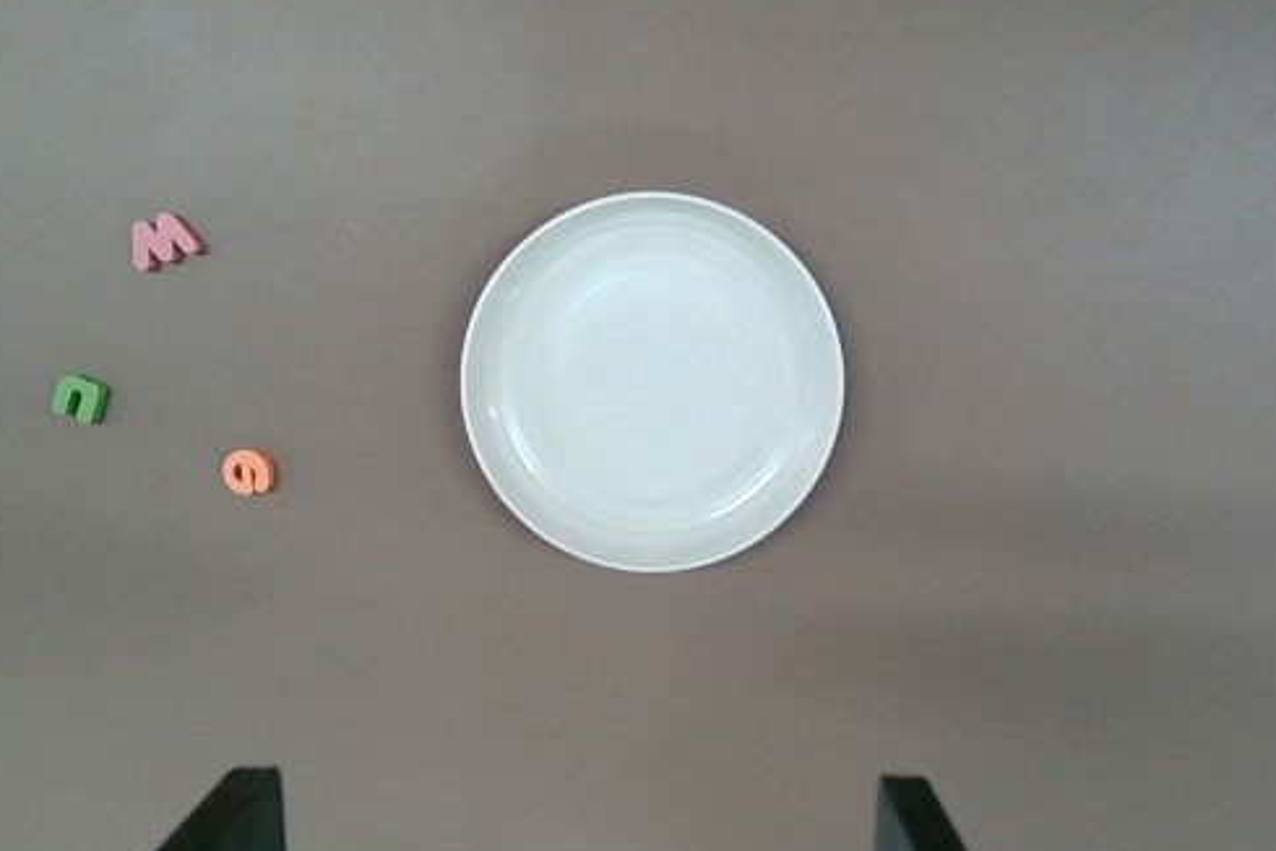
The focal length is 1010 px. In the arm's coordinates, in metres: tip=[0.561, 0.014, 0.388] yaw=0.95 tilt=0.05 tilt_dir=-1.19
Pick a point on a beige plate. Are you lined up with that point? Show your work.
Beige plate: at (654, 381)
Going straight down, the gripper lands at: (647, 427)
Error right in the image ≈ 0.004 m
Error up in the image ≈ 0.025 m
Image right, in the arm's axes = (cos(yaw), sin(yaw)) = (cos(0.95), sin(0.95)) = (0.582, 0.813)
Image up, in the arm's axes = (-sin(yaw), cos(yaw)) = (-0.813, 0.582)
Move = error right × image right + error up × image up = 0.004 × (0.582, 0.813) + 0.025 × (-0.813, 0.582) = (-0.018, 0.018) m
New position = tip + move = (0.561, 0.014) + (-0.018, 0.018) = (0.543, 0.032) m
Length of the move = √((-0.018)² + 0.018²) = 0.025 m
Lined up (within 0.02 m)? 0.025 ≥ 0.02, so no
